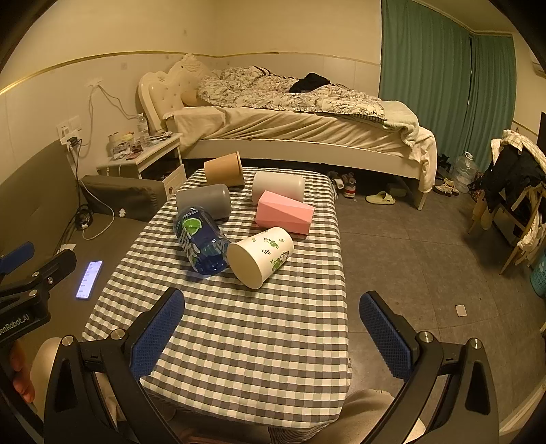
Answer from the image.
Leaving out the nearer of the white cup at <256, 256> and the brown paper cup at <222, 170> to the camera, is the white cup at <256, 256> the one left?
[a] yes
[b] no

b

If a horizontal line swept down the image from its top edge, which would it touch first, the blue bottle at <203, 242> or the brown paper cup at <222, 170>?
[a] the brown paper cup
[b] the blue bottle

a

